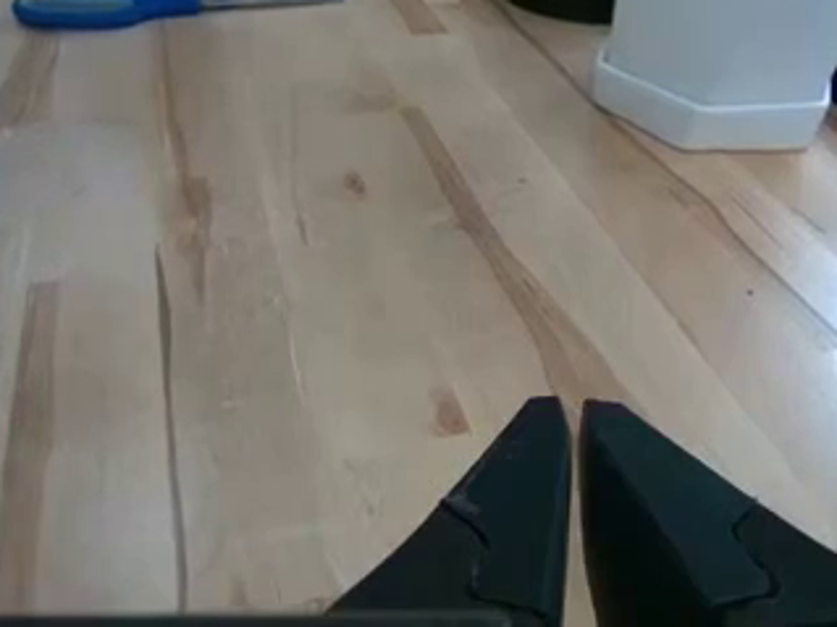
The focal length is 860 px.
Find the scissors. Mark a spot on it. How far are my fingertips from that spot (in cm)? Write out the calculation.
Where the fingertips would meet: at (590, 442), depth ≈ 10.9 cm
Scissors: at (87, 1), depth ≈ 49.2 cm
Ahead = object depth - fingertip depth = 49.2 - 10.9 = 38.3 cm
Right of the fingertips ≈ -25.4 cm
Down from the fingertips ≈ -19.0 cm
Distance = sqrt(ahead^2 + right^2 + down^2) = sqrt(38.3^2 + (-25.4)^2 + (-19.0)^2) = 49.7 cm
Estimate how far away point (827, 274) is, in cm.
33.9
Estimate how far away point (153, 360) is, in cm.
27.4
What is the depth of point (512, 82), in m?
0.47
